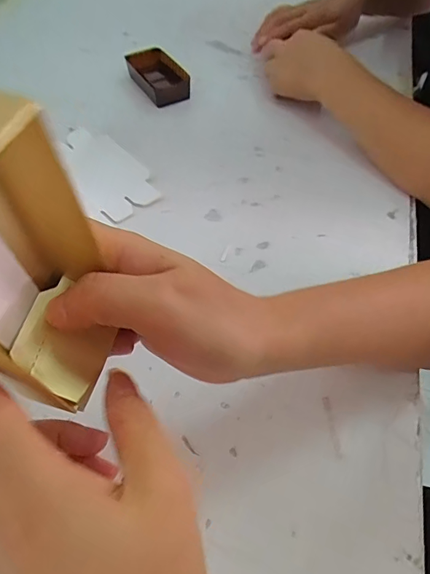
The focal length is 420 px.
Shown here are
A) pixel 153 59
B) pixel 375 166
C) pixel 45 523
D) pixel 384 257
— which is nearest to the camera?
pixel 45 523

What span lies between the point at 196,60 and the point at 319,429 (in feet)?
1.719

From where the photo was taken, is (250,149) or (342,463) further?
(250,149)

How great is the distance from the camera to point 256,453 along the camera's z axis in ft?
0.830

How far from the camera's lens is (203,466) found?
0.249 meters

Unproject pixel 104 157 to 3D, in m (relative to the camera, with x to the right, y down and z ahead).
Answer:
(-0.115, -0.134, 0.429)

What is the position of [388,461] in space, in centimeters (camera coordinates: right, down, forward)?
(10.3, 10.3, 24.6)

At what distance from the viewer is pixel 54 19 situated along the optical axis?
3.011 ft

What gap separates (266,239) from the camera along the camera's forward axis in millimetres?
360

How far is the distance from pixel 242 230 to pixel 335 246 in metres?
0.081

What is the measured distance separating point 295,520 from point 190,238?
22.7 cm

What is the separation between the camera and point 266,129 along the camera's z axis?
45.9cm

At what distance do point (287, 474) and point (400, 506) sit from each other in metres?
0.063

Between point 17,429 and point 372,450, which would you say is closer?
point 17,429

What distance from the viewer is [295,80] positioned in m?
0.462

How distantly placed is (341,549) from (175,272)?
0.180 meters

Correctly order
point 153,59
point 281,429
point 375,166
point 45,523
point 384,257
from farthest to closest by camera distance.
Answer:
point 153,59 > point 375,166 > point 384,257 > point 281,429 > point 45,523

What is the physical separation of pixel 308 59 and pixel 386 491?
1.360 ft

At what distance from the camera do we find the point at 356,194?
38.9 cm

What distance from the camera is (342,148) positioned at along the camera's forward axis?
0.426m

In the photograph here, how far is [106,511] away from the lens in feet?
0.403

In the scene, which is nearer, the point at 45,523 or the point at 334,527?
the point at 45,523

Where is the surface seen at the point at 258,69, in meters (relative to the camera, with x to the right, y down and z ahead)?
(0.055, -0.276, 0.528)
